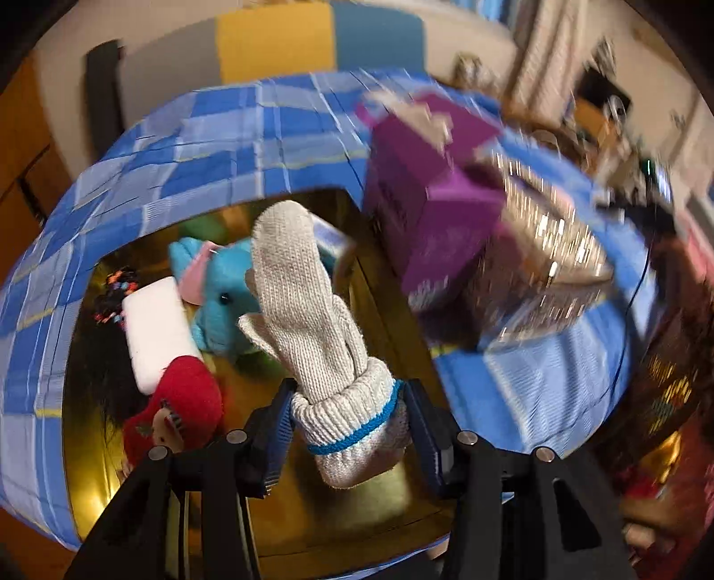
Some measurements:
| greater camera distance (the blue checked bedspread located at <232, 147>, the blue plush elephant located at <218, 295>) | the blue checked bedspread |
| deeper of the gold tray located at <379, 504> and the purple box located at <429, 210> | the gold tray |
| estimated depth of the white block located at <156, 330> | 177 mm |
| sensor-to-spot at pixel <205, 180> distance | 331 mm |
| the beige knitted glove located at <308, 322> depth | 104 mm |
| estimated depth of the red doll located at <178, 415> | 143 mm |
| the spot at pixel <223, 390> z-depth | 184 mm |
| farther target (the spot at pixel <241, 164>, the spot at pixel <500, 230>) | the spot at pixel <241, 164> |
